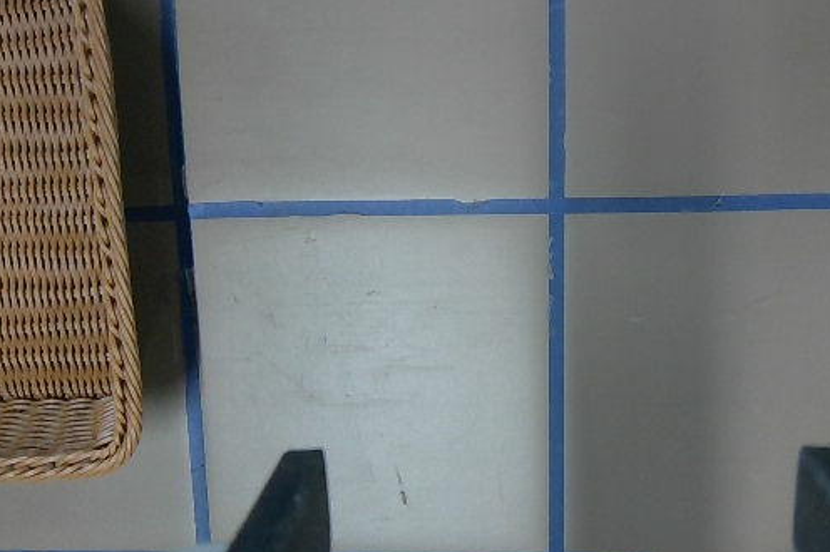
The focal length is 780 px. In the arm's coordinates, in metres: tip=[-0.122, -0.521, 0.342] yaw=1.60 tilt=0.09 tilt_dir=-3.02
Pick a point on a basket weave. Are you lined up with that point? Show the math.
Basket weave: at (46, 338)
Spot straight below the gripper: (539, 277)
Gap right in the picture ≈ -0.308 m
Gap up in the picture ≈ -0.033 m
Picture right, in the arm's axes = (cos(yaw), sin(yaw)) = (cos(1.60), sin(1.60)) = (-0.029, 1.000)
Picture up, in the arm's axes = (-sin(yaw), cos(yaw)) = (-1.000, -0.029)
Move = gap right · picture right + gap up · picture up = -0.308 · (-0.029, 1.000) + (-0.033) · (-1.000, -0.029) = (0.042, -0.307) m
Target = tip + move = (-0.122, -0.521) + (0.042, -0.307) = (-0.080, -0.828) m
Distance to move = √(0.042² + (-0.307)²) = 0.310 m
Lined up (within 0.02 m)? 0.310 ≥ 0.02, so no
